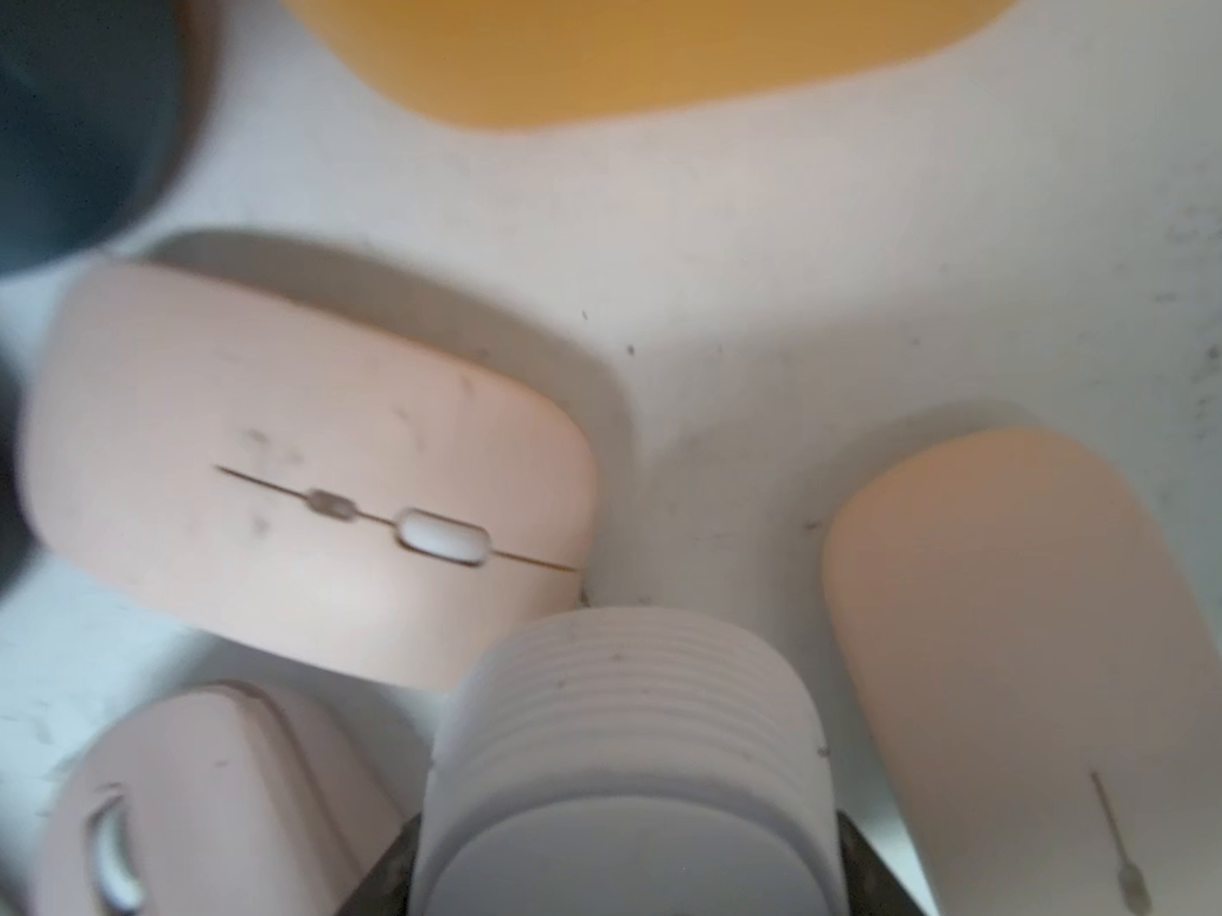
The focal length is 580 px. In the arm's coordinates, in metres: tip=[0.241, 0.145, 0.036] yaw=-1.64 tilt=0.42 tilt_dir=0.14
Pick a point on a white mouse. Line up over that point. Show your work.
White mouse: pixel (1037, 670)
Spot straight below the gripper: (647, 764)
Offset right in the picture ~ 0.064 m
Offset up in the picture ~ 0.027 m
Picture right, in the arm's axes = (cos(yaw), sin(yaw)) = (cos(-1.64), sin(-1.64)) = (-0.069, -0.998)
Picture up, in the arm's axes = (-sin(yaw), cos(yaw)) = (0.998, -0.069)
Move = offset right * picture right + offset up * picture up = 0.064 * (-0.069, -0.998) + 0.027 * (0.998, -0.069) = (0.023, -0.066) m
Target = tip + move = (0.241, 0.145) + (0.023, -0.066) = (0.264, 0.079) m
Length of the move = sqrt(0.023**2 + (-0.066)**2) = 0.070 m
Lined up before moving (within 0.02 m)? 0.070 >= 0.02, so no
